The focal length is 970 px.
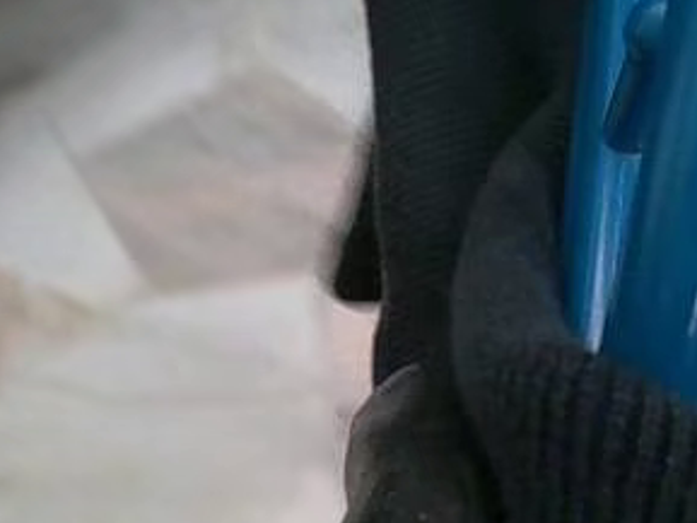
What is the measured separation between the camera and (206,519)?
2.623ft

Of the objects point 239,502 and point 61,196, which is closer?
point 239,502

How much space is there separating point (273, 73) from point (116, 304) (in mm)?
310

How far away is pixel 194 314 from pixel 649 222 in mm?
862

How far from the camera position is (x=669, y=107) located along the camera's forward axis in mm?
67

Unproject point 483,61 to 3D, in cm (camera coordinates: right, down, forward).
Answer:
(1.6, -2.4, 11.8)

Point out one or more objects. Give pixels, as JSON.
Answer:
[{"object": "blue hanger", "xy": [693, 66]}]

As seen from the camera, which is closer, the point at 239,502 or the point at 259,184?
the point at 239,502

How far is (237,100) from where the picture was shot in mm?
1056

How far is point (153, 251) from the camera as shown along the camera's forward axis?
0.957 meters

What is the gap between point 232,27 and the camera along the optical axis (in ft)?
3.673

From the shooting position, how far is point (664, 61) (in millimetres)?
68

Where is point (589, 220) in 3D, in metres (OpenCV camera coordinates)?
(0.019, -0.003, 0.077)

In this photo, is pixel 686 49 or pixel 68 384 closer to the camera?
pixel 686 49

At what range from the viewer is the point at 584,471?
5.6cm

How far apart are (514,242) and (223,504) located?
762 mm

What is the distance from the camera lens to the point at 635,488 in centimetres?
5.5

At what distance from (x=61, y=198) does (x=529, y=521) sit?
999 mm
